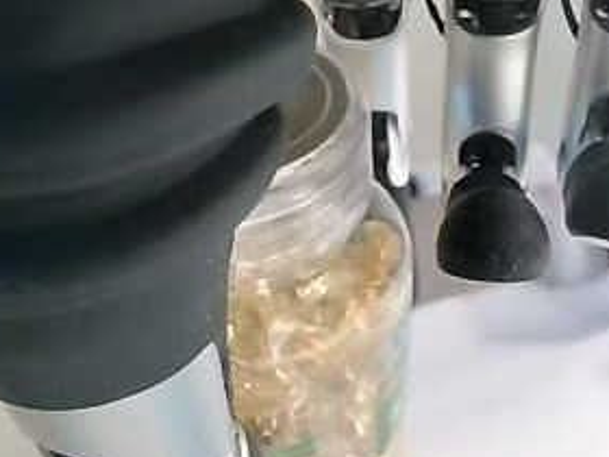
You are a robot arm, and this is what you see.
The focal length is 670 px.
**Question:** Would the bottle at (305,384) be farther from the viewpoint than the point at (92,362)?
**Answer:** Yes.

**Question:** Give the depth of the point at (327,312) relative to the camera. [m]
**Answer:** Roughly 0.127 m.

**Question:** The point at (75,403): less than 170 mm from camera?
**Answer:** Yes.

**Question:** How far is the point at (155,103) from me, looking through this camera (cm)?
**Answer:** Roughly 5.8 cm.

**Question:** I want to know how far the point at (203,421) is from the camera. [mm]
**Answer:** Roughly 92 mm.

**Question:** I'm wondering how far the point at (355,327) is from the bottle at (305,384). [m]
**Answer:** Roughly 0.015 m.

